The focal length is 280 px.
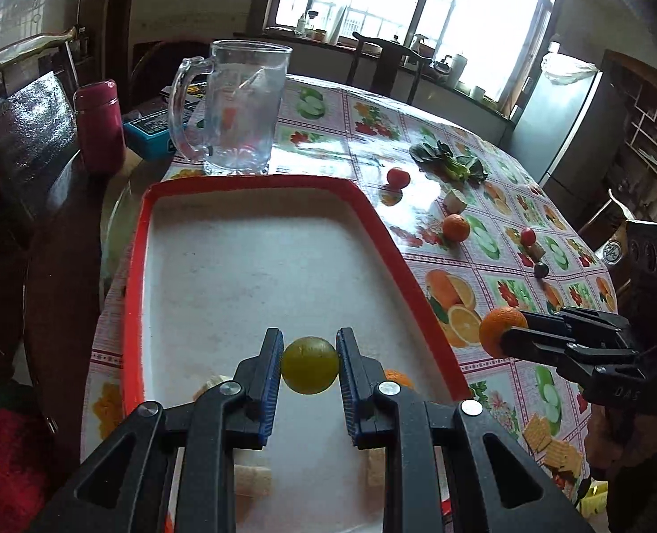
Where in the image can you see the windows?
(411, 13)

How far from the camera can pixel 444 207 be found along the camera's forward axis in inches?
14.69

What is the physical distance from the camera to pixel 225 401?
0.072m

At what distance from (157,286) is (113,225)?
10.1cm

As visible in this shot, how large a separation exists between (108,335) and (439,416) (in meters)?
0.202

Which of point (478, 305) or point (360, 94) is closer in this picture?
point (478, 305)

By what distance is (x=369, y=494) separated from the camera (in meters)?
0.127

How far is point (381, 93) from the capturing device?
4.285 ft

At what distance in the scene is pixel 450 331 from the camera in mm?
232

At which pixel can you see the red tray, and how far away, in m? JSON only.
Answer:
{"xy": [366, 213], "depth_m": 0.266}

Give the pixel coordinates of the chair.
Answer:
(23,120)

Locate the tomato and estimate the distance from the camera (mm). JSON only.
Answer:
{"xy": [398, 177], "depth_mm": 348}

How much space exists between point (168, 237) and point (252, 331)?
111 millimetres

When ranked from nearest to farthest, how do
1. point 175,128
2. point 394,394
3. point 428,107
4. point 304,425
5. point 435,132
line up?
1. point 394,394
2. point 304,425
3. point 175,128
4. point 435,132
5. point 428,107

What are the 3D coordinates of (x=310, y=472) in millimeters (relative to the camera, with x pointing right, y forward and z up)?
(-8, 130, -123)

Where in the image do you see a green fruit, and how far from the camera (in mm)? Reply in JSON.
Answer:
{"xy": [309, 364], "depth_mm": 104}

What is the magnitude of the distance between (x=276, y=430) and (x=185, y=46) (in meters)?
1.825

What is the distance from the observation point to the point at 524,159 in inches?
54.66

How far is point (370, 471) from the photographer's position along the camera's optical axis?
0.128m

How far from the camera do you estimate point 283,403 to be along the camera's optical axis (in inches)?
6.11

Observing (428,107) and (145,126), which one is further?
(428,107)

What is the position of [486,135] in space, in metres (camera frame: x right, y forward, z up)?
(1.153, 1.570, 0.928)

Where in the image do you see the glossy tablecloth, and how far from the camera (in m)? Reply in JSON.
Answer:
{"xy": [366, 151], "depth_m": 0.405}
